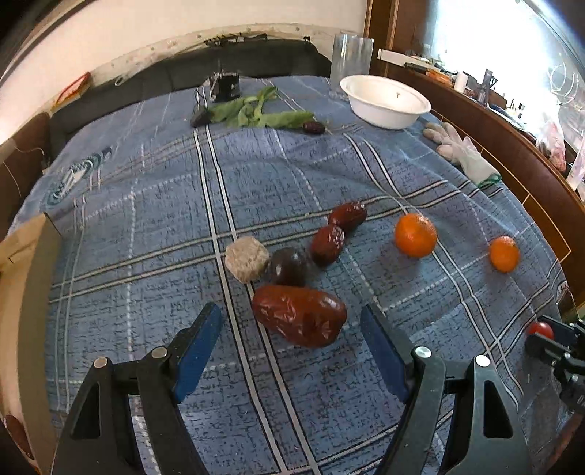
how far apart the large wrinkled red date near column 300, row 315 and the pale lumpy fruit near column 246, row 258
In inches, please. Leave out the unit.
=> 1.9
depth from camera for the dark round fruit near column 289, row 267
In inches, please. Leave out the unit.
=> 4.8
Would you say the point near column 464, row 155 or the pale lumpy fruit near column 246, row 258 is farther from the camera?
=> point near column 464, row 155
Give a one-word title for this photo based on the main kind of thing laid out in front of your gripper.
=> Fruit
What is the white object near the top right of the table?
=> It is a white plastic bowl or basket.
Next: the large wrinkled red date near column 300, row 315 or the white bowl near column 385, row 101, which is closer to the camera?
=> large wrinkled red date
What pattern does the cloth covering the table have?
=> Wavy lines forming a grid
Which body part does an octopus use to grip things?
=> Its suckered arms
